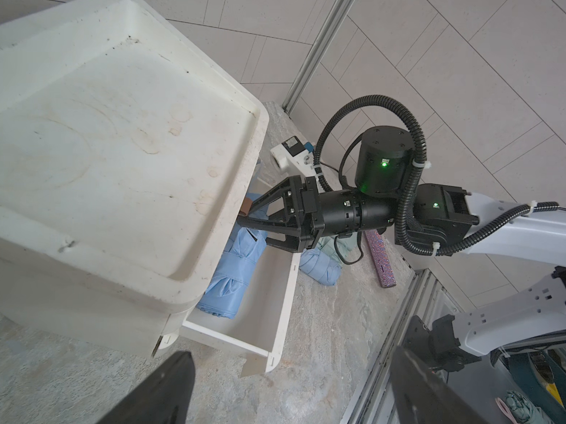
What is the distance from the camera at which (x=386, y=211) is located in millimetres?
304

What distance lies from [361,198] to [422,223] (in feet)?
0.259

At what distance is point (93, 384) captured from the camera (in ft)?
1.004

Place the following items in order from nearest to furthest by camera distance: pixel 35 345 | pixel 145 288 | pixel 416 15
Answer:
pixel 145 288 → pixel 35 345 → pixel 416 15

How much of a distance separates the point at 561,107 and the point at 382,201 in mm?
543

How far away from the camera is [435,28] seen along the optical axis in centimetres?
58.7

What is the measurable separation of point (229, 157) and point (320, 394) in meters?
0.417

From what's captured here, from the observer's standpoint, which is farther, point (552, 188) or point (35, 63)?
point (552, 188)

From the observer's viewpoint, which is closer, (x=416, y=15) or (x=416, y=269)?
(x=416, y=15)

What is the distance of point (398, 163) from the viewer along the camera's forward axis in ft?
0.862

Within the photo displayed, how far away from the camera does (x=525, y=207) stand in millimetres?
274

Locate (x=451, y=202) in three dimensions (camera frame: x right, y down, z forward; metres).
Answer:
(0.213, -0.010, 0.296)

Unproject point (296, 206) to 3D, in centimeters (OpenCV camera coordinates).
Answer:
(1.6, -0.5, 29.2)

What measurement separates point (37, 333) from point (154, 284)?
0.919 feet

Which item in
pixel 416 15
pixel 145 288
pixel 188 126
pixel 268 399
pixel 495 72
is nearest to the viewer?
pixel 145 288

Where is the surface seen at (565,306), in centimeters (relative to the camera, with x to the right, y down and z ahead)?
(40.3, 12.6, 32.2)

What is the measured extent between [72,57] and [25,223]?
172 mm

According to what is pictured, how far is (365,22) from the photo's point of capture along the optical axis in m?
0.676

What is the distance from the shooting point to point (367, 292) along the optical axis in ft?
1.999

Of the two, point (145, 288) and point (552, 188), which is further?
point (552, 188)

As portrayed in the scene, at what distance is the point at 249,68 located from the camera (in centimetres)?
67.4

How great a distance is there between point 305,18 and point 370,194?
23.58 inches

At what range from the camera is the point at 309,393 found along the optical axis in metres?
0.418
